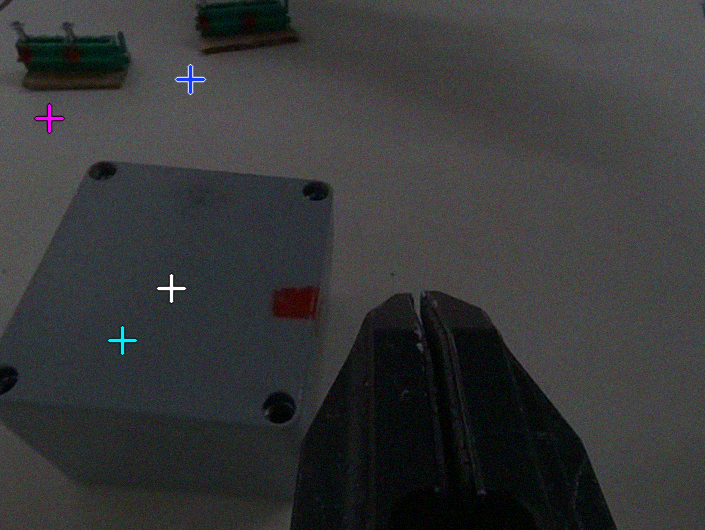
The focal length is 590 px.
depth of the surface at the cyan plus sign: 136 mm.
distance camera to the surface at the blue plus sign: 282 mm.
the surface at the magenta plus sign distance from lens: 260 mm.
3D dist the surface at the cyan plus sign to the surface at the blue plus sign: 183 mm.
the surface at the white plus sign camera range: 146 mm.
